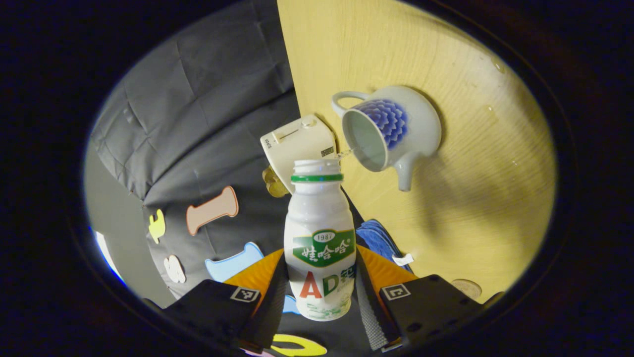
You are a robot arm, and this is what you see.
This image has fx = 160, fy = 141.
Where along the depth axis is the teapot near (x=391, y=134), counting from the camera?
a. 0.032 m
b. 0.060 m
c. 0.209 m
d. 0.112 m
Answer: d
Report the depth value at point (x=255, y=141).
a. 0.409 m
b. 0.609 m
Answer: b
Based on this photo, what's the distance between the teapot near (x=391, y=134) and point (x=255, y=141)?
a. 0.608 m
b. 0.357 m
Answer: a
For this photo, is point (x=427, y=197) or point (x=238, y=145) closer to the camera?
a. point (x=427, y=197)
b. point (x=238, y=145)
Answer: a
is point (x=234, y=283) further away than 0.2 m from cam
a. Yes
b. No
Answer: b
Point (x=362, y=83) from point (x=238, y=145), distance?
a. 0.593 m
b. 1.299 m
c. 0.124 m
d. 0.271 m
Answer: a
